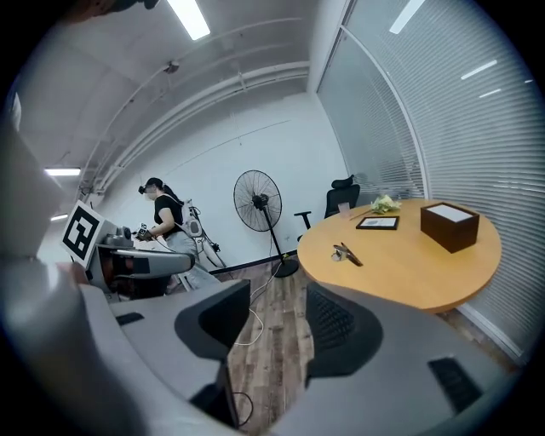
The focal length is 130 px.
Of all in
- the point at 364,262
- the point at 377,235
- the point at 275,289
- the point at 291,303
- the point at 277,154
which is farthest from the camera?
the point at 277,154

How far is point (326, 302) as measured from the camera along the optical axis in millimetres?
63

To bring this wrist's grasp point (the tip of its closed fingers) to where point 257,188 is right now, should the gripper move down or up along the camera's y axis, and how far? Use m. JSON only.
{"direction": "up", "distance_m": 0.423}

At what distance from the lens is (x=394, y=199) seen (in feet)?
3.034

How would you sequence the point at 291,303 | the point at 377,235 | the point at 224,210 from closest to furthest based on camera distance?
the point at 377,235 < the point at 291,303 < the point at 224,210

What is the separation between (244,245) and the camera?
207.1 cm

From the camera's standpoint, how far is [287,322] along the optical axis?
3.043ft

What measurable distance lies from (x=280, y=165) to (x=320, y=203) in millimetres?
812

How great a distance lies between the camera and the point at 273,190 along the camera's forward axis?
1551 millimetres

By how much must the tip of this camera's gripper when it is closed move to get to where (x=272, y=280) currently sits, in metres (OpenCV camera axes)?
(-0.033, 0.760, 1.483)

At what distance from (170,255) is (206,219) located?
2.147 metres

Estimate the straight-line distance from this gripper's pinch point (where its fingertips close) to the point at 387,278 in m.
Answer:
0.352

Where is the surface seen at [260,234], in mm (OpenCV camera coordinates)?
(-238, 255, 2021)

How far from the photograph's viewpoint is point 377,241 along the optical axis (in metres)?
0.427

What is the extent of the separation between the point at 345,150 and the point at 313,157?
449 mm

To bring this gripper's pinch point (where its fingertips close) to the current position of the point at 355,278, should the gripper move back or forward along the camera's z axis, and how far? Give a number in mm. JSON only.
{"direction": "forward", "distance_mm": 200}

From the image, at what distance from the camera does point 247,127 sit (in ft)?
5.713

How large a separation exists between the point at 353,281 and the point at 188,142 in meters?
2.744

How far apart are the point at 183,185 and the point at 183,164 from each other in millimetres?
364

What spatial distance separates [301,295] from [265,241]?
3.416 feet

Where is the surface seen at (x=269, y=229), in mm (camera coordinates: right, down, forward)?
(-73, 143, 1667)

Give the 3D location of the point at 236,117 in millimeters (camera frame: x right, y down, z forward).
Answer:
(-625, -1623, 1718)

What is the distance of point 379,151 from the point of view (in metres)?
0.902

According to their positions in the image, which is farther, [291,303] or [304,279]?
[304,279]

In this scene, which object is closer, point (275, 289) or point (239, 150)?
point (275, 289)

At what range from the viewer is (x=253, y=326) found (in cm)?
96.5

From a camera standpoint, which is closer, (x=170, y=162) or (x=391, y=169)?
(x=391, y=169)
